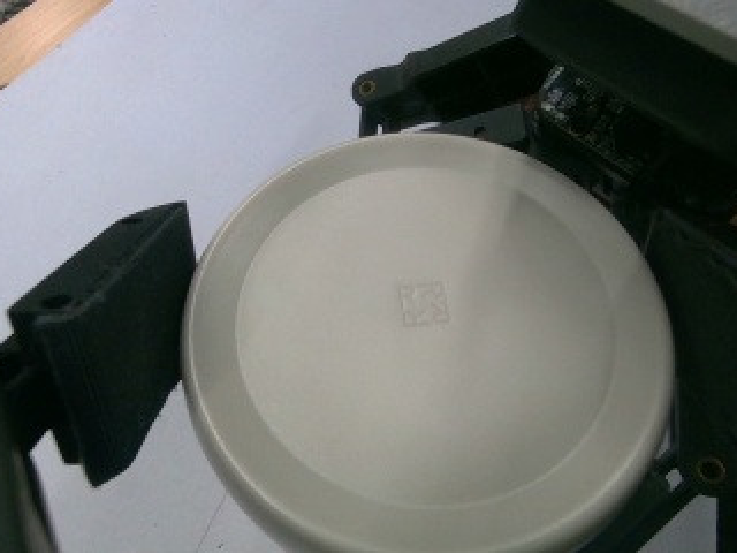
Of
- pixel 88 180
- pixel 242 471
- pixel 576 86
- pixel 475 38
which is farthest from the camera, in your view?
pixel 88 180

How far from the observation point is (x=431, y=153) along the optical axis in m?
0.097

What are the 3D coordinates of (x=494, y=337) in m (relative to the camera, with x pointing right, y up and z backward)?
(0.021, -0.010, -0.082)

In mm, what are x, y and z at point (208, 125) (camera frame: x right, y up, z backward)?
(-111, 105, -351)

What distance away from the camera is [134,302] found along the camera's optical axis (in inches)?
2.99

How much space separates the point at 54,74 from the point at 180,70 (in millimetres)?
96

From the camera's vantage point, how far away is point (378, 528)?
6.7cm

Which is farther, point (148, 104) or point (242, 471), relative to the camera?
point (148, 104)

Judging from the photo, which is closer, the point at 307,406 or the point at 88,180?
the point at 307,406

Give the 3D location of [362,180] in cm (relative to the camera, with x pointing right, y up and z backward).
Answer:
(-0.1, 1.8, -9.6)

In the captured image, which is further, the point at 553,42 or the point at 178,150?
the point at 178,150

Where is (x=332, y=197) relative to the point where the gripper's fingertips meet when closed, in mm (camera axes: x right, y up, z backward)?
(-15, 10, 13)

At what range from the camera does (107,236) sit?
0.082m

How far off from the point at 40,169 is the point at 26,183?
13mm

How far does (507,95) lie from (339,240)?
0.245ft

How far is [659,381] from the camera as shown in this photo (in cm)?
7.6

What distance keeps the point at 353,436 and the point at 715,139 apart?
66mm

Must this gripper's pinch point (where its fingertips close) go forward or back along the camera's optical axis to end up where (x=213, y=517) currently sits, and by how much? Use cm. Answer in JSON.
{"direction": "forward", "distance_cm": 10.9}

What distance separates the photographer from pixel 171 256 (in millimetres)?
86

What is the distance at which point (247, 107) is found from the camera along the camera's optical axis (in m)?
0.360

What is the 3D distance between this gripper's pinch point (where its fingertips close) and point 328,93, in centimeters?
29.1

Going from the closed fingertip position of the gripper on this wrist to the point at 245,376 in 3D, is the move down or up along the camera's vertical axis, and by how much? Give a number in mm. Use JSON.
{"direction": "down", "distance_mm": 20}

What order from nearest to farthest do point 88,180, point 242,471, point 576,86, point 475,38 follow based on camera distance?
point 242,471 → point 576,86 → point 475,38 → point 88,180

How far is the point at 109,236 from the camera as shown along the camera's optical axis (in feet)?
0.270

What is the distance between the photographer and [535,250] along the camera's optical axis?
0.291 ft

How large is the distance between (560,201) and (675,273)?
23 mm
